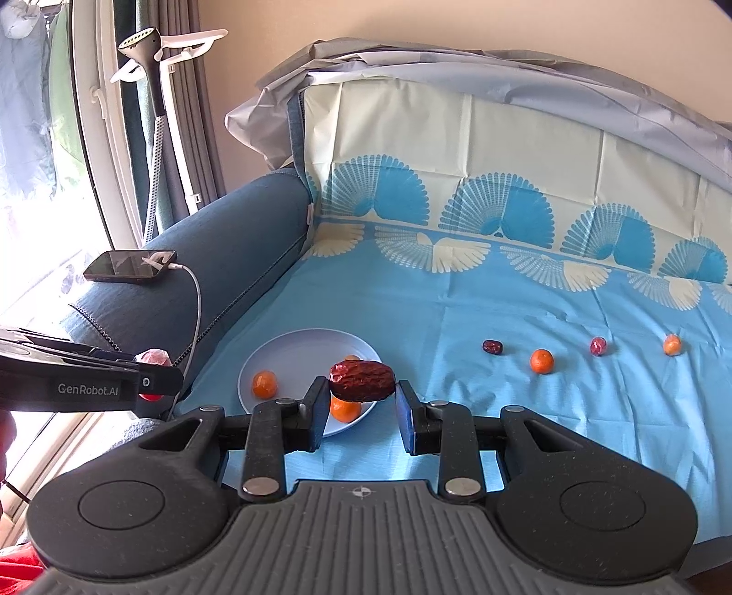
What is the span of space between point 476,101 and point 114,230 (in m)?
1.237

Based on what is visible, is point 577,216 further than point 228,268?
Yes

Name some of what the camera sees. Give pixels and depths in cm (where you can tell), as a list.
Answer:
- dark red date (362, 381): 13.9 cm
- garment steamer (147, 51): 56.5 cm
- wrapped red fruit (598, 346): 46.7 cm
- small orange fruit (671, 344)

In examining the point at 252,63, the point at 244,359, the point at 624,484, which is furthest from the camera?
the point at 252,63

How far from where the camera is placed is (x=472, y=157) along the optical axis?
2.278 ft

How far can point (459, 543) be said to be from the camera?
0.043 metres

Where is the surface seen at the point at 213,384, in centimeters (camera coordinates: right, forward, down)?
(-21.4, 44.8, 11.0)

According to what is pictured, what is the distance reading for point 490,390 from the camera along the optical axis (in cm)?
44.4

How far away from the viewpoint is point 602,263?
27.04 inches

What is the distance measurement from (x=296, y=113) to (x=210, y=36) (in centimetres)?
33.0

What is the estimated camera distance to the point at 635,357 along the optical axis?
0.452 metres

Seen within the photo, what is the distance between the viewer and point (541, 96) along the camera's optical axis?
572mm

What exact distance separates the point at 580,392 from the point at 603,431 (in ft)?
0.248

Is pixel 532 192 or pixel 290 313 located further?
pixel 532 192

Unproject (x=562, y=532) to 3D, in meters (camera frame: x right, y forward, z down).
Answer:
(0.032, 0.040, 0.037)

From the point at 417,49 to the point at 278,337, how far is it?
2.381 feet

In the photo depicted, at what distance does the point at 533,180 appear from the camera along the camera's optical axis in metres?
0.674

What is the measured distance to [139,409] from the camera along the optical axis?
37.4 centimetres
